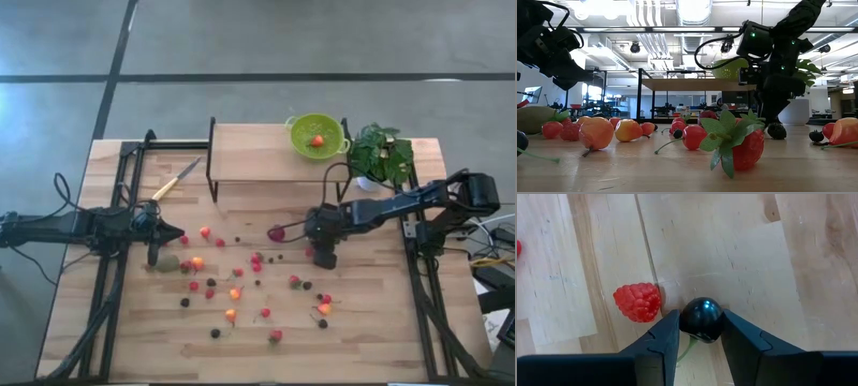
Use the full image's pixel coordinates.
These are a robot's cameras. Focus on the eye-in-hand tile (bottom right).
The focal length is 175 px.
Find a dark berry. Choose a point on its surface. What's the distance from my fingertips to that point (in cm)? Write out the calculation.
Where the fingertips would meet: at (702, 319), depth ≈ 10.9 cm
Dark berry: at (701, 318), depth ≈ 9.2 cm
Forward = object depth - fingertip depth = 9.2 - 10.9 = -1.7 cm
Right of the fingertips ≈ -0.2 cm
Down from the fingertips ≈ -0.4 cm
Total distance = sqrt(forward^2 + right^2 + down^2) = sqrt((-1.7)^2 + (-0.2)^2 + (-0.4)^2) = 1.8 cm
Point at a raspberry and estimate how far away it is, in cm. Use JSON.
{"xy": [638, 302], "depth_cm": 9.3}
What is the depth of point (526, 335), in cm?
11.3
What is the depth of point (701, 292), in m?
0.109
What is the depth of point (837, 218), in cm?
10.6
